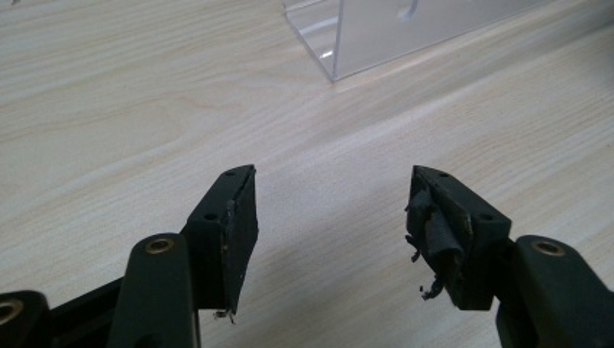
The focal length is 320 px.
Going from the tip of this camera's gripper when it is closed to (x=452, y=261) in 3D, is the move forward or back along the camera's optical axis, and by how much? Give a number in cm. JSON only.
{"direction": "back", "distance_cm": 3.9}

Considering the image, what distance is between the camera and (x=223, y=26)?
19.3 centimetres

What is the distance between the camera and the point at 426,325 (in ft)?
0.381

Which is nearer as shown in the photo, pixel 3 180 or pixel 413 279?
pixel 413 279

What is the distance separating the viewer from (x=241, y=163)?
14.9cm

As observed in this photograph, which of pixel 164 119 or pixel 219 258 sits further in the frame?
pixel 164 119

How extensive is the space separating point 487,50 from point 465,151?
7.6 cm

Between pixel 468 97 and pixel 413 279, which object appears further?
pixel 468 97

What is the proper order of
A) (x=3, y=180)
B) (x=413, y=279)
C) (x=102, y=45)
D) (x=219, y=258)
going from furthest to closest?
(x=102, y=45), (x=3, y=180), (x=413, y=279), (x=219, y=258)

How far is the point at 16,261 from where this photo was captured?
0.419ft

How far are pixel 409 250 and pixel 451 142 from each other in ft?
0.196

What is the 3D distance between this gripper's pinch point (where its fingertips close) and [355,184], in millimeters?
33

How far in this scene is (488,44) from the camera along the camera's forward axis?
185 mm

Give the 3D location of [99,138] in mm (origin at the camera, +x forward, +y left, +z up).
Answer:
(156, 104, 18)

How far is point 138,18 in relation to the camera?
0.648 feet

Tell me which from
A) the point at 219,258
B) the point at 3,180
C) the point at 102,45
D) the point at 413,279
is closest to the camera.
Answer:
the point at 219,258

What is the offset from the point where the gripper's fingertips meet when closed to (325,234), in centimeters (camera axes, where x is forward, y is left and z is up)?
(2.0, 0.2, -1.8)

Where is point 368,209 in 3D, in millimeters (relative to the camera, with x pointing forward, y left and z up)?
(138, -27, -15)

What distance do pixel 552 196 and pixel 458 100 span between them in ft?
0.207

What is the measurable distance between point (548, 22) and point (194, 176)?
0.228m

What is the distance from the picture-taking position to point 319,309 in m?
0.120

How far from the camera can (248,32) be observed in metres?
0.191

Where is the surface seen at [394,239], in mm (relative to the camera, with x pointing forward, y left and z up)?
(132, -37, -28)

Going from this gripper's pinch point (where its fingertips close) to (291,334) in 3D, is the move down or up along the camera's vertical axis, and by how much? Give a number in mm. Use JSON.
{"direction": "down", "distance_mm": 52}

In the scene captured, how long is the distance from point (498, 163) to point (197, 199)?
0.464ft

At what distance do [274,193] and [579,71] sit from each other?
184 mm

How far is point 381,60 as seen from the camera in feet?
0.569
